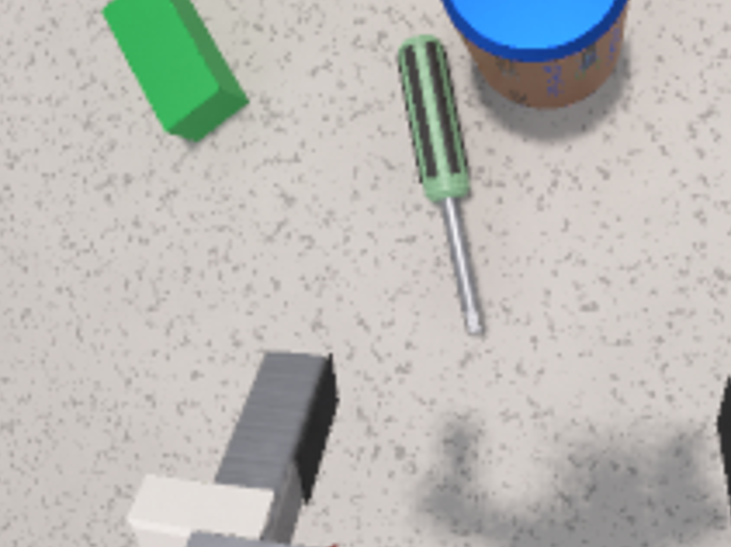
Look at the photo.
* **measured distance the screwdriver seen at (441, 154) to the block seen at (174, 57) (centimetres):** 14.3
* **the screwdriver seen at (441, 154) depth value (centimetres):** 38.6
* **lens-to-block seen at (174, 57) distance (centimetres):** 40.4
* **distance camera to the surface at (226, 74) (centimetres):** 42.3
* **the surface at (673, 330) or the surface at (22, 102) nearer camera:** surface at (673, 330)
